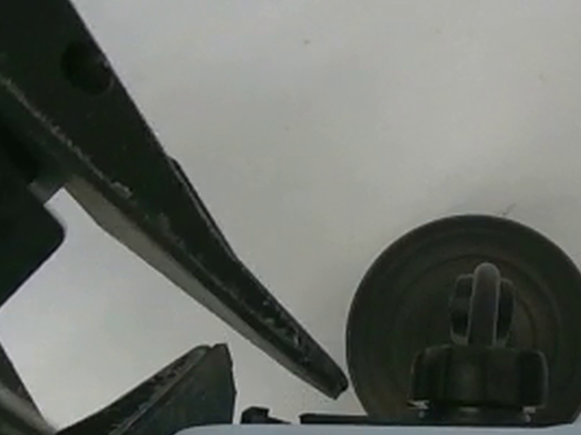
Distance, the point at 301,318 to the point at 564,3 in metres? Number only.
=> 0.23
Please report the distance between the lens and the point at 151,55. Use metres. Number only.
=> 0.50
Depth of the point at 292,3 from the viewer in metres? Number only.
=> 0.50
Give me the depth of the point at 558,212. Use metres. Number only.
=> 0.41
How distant is the point at 114,44 from the point at 558,212 in metres? Number only.
=> 0.27
Tell me if the point at 344,129 is nearer to the camera than 0.7 m. Answer yes or no.
=> yes
